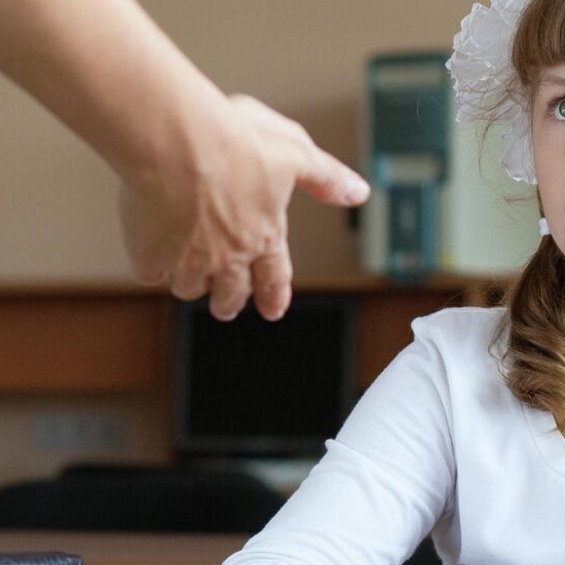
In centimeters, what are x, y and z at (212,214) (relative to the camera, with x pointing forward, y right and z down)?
(92, -3, -3)

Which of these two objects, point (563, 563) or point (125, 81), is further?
point (563, 563)

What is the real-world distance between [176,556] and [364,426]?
2.62 feet

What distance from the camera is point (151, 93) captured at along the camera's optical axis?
85 cm

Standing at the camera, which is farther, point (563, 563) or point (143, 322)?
point (143, 322)

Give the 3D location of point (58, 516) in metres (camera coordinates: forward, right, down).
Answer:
(3.18, -0.35, 0.36)

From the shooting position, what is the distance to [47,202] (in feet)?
19.6

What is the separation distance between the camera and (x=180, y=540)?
288cm

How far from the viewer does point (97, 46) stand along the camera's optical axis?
0.82 meters

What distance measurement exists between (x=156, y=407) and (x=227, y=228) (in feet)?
16.3

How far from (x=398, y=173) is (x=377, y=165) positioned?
0.06 meters

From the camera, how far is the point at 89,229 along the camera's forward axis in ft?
19.5

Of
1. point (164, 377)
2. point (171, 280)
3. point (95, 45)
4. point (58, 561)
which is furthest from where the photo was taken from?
point (164, 377)

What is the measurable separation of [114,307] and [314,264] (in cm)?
58

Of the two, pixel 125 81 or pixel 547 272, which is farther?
pixel 547 272

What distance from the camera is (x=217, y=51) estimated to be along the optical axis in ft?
19.0

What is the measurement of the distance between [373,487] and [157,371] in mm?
3999

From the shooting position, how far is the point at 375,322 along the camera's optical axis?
547 cm

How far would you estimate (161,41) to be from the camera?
33.3 inches

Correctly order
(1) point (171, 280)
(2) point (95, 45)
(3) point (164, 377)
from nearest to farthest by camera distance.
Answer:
(2) point (95, 45)
(1) point (171, 280)
(3) point (164, 377)

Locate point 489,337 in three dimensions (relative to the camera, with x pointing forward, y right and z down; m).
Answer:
(1.86, 0.19, 0.05)

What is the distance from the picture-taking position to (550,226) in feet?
5.71

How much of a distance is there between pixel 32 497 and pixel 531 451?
1.55 metres
